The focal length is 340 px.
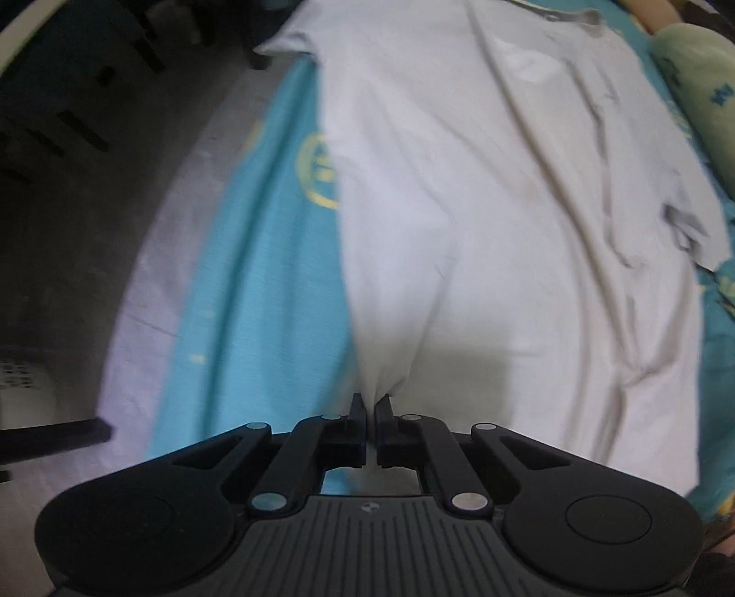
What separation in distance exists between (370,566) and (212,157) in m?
0.97

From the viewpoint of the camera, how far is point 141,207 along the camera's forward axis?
30.19 inches

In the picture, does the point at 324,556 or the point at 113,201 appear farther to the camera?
the point at 113,201

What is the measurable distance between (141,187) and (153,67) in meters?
0.58

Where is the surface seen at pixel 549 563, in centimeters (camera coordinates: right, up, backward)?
(3.2, -4.3, -4.3)

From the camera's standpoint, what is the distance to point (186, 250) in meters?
0.75

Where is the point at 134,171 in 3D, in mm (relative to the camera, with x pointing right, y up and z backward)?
(-709, 437, -782)

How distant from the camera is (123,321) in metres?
0.73

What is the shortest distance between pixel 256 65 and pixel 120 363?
954mm

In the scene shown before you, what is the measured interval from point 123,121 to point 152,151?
0.885 ft

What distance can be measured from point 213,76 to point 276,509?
4.014 feet

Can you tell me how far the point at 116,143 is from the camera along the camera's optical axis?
797 mm

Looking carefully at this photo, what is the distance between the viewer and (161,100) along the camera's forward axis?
81.3 cm

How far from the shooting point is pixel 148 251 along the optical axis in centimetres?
75.3

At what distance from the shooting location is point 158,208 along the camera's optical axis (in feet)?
2.51

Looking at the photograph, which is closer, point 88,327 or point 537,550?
point 537,550

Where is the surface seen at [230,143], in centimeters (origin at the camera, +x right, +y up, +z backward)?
(-38.0, 47.1, -78.7)

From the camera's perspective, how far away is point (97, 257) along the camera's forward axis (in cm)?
75.2

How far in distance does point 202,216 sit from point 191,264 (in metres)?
0.13

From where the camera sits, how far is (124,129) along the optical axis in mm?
803

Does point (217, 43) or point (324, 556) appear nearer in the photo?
point (324, 556)
